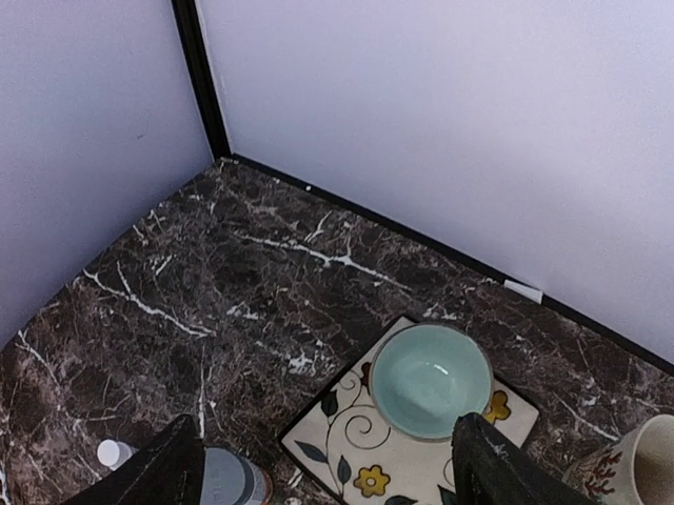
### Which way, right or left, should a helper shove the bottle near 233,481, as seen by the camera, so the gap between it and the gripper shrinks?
Right.

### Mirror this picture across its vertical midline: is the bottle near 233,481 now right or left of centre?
Right.

